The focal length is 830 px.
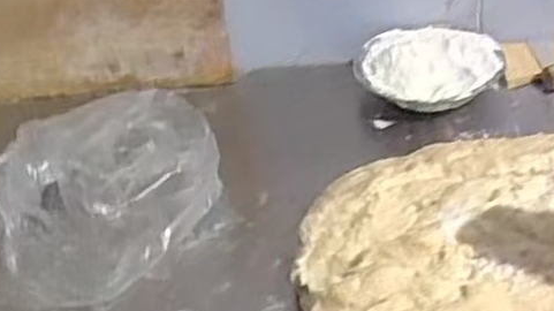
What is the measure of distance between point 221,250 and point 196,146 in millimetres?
97

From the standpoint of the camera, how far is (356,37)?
954 millimetres

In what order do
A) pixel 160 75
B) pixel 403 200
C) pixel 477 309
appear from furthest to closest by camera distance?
pixel 160 75 > pixel 403 200 > pixel 477 309

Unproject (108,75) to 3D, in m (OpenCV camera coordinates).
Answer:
(-0.186, -0.088, 0.939)

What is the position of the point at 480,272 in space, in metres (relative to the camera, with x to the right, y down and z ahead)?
(0.141, 0.081, 0.566)

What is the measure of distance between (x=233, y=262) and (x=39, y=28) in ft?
1.259

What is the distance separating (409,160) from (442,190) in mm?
54

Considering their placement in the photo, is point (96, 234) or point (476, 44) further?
point (476, 44)

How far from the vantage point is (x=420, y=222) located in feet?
2.068

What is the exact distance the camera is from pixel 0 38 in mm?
929

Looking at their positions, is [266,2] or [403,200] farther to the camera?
[266,2]

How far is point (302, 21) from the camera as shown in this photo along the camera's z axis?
926mm

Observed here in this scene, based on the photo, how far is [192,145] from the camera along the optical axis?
2.453 ft

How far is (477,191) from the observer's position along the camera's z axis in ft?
2.081

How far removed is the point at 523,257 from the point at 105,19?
541mm

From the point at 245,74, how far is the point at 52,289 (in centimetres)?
36.2

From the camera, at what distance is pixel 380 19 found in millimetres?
949

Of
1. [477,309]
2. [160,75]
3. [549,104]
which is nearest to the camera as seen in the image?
[477,309]

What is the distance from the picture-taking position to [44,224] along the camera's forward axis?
27.10 inches

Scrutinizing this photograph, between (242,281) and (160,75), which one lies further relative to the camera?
(160,75)

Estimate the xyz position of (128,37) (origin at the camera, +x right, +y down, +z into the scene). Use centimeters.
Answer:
(-16.0, -12.8, 91.8)

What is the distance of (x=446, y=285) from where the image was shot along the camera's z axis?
56.5 centimetres

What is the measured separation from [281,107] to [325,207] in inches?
11.34
